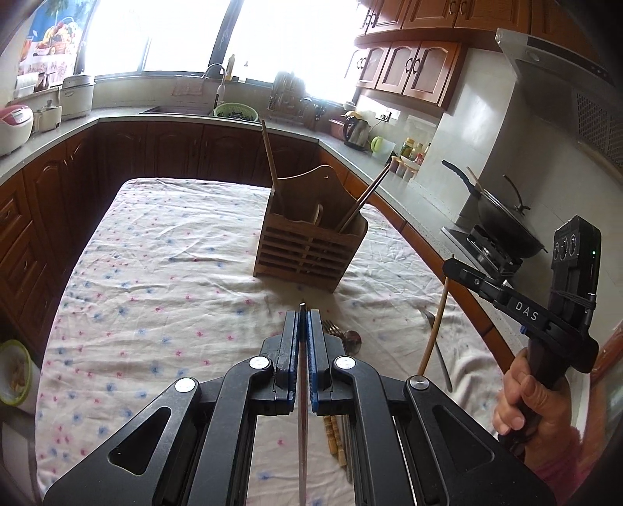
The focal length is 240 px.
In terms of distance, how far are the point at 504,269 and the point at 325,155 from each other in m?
1.098

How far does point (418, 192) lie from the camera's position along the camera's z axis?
1056 mm

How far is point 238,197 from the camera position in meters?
0.566

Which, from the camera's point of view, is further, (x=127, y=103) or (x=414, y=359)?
(x=127, y=103)

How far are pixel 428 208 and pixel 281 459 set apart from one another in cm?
100.3

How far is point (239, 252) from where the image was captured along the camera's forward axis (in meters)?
0.417

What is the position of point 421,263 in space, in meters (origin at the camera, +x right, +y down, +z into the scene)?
(0.328, 0.021, 0.590)

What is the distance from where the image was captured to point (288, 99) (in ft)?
4.909

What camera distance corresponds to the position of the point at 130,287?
0.918ft

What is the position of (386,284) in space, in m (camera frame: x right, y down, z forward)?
(0.179, 0.060, 0.471)

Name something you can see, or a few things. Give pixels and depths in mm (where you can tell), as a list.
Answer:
- wok [502,222]: 549 mm
- holder [312,241]: 347 mm
- cloth [156,280]: 307 mm
- thin dark chopstick [303,409]

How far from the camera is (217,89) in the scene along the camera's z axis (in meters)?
1.410

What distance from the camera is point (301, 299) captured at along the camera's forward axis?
0.371 m

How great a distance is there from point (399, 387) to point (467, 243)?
82.3 centimetres

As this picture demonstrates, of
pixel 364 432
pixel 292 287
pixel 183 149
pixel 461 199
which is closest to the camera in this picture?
pixel 364 432

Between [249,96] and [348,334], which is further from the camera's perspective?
[249,96]

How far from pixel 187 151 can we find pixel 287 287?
4.085ft

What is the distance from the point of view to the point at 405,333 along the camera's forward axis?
373 millimetres
